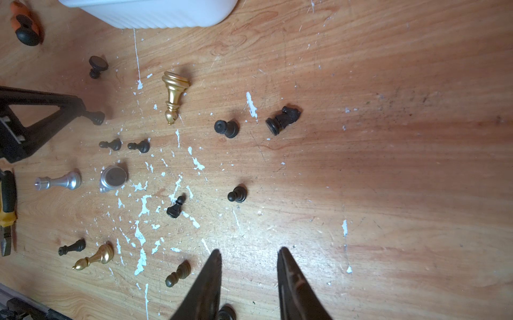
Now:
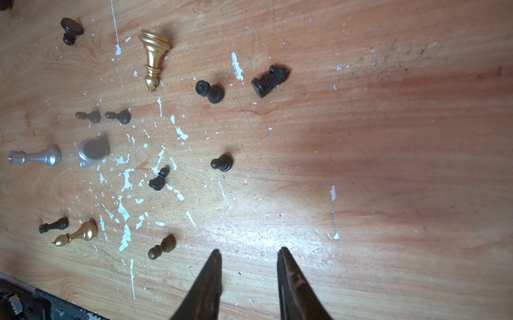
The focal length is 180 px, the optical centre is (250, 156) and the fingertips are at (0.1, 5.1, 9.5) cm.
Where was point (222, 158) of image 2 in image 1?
[238, 189]
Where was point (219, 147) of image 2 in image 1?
[234, 179]
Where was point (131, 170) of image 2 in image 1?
[148, 196]
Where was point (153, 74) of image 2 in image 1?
[173, 109]
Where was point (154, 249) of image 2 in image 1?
[171, 277]
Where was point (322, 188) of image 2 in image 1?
[334, 222]
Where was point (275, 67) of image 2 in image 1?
[287, 108]
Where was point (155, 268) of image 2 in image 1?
[170, 294]
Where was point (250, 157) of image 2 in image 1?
[264, 189]
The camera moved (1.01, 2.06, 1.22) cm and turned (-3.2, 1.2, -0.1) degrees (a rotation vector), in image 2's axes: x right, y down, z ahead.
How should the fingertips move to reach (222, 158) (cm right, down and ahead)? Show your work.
Same point in image 1: (238, 189)
Lens distortion: small, but non-square pixels can throw off triangulation
Depth by eye ≈ 17.7 cm
Right of the camera = (x - centre x) × depth / focal length = (222 - 250) × 17.7 / 180 = -2.8 cm
Down from the camera = (y - centre y) × depth / focal length = (158 - 156) × 17.7 / 180 = 0.2 cm
From the fingertips = (right, down, depth) - fingertips = (-2.8, 0.2, 17.7) - (0.1, 5.1, 9.5) = (-2.9, -4.9, 8.2) cm
Between the fingers? no
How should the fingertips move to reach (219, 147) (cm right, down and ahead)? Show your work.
Same point in image 1: (234, 179)
Lens distortion: small, but non-square pixels can throw off triangulation
Depth by eye ≈ 18.7 cm
Right of the camera = (x - centre x) × depth / focal length = (219 - 250) × 18.7 / 180 = -3.2 cm
Down from the camera = (y - centre y) × depth / focal length = (147 - 156) × 18.7 / 180 = -0.9 cm
From the fingertips = (right, down, depth) - fingertips = (-3.2, -0.9, 18.7) - (0.1, 5.1, 9.5) = (-3.3, -6.0, 9.2) cm
Between the fingers? no
